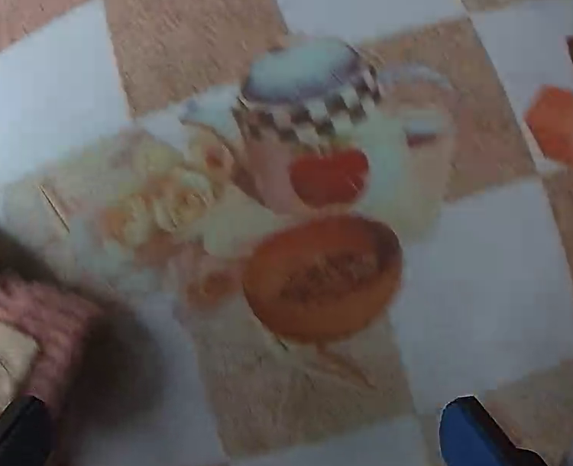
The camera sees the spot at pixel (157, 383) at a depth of 6.4 inches.
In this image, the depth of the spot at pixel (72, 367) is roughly 5.7 inches.
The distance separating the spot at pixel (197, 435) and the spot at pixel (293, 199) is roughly 3.6 inches.
